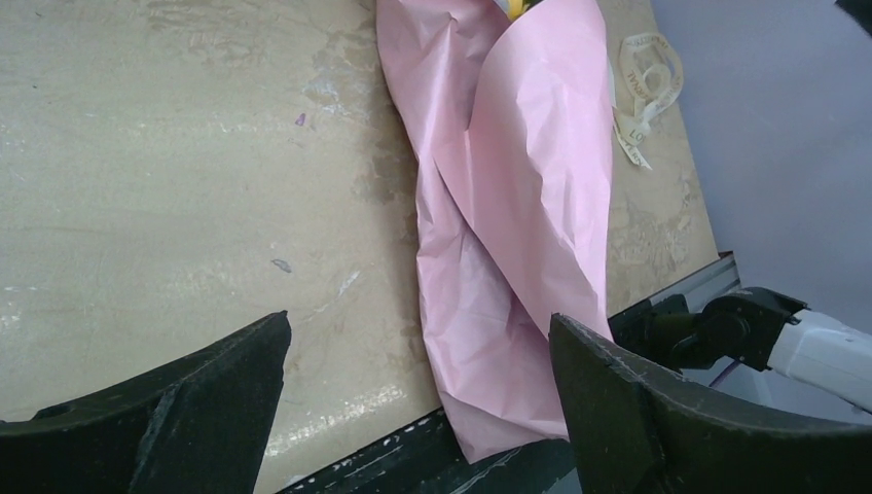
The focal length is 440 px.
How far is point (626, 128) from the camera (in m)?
0.596
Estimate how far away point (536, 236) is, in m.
0.290
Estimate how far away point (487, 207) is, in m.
0.327
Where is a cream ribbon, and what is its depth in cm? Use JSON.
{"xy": [655, 81], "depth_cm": 67.0}
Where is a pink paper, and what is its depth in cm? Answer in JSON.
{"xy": [498, 84], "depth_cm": 30.4}
